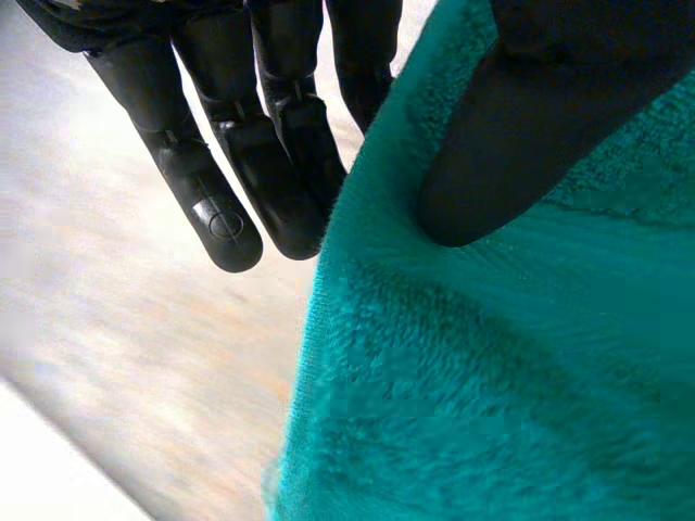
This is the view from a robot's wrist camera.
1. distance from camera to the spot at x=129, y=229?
693 millimeters
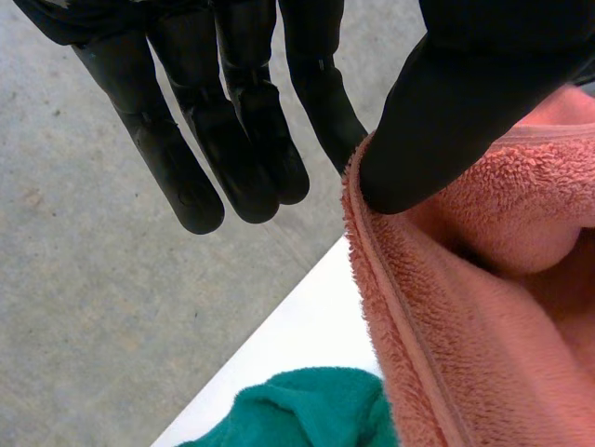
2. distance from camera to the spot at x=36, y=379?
553 millimeters
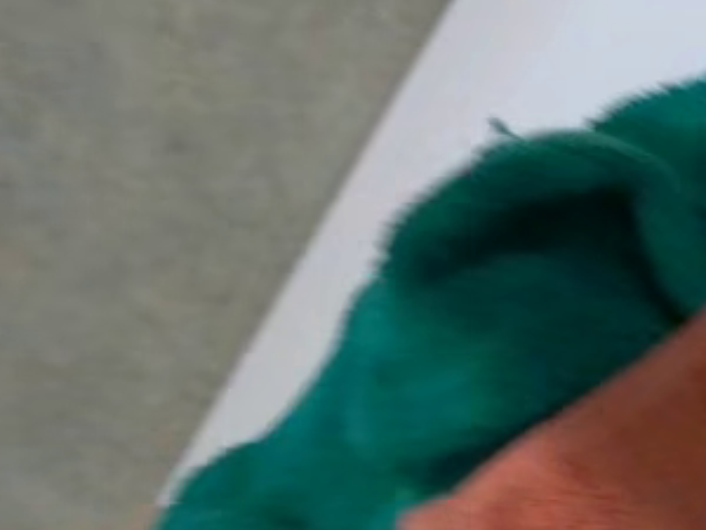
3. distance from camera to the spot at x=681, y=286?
190 millimeters
